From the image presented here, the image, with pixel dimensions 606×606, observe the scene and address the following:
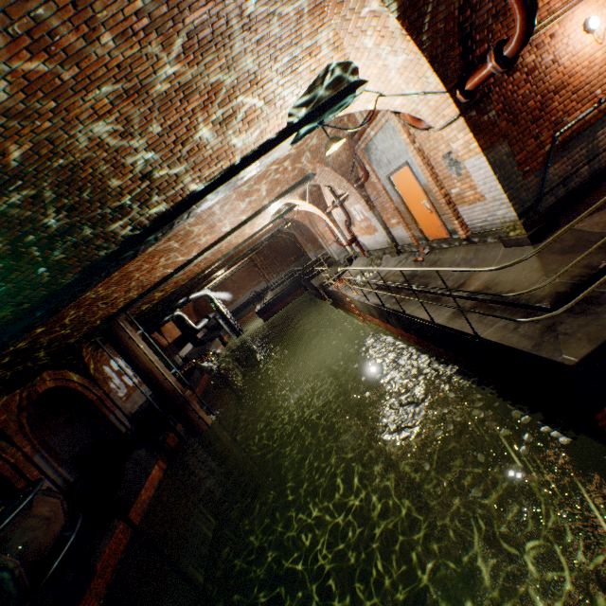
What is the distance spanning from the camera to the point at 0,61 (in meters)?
1.79

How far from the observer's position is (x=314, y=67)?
4148 millimetres

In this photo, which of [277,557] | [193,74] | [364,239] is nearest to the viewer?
[193,74]

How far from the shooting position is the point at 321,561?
930 cm

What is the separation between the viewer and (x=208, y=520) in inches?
475

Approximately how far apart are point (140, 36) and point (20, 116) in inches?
42.1

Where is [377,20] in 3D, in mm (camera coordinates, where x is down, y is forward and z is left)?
(-3531, 3785, -929)

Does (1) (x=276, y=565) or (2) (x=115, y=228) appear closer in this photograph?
(2) (x=115, y=228)

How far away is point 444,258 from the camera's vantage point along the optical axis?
7820mm

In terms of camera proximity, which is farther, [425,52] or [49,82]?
[425,52]

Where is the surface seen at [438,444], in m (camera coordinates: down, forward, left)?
(4.44, 9.51, -4.26)

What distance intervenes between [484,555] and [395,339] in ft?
18.1

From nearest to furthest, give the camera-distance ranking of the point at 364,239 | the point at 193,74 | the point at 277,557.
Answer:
the point at 193,74 → the point at 277,557 → the point at 364,239

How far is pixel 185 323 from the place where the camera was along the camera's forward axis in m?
24.0

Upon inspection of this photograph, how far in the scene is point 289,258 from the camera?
29.9 meters

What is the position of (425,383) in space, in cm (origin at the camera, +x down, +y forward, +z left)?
(267, 1009, -408)

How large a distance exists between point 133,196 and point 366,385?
1374cm

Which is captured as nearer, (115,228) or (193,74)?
(193,74)

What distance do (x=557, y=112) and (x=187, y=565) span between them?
1519cm

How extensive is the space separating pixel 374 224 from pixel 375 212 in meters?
0.57

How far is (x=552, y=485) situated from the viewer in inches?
239

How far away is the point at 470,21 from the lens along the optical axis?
171 inches

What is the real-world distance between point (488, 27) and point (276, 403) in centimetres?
2040
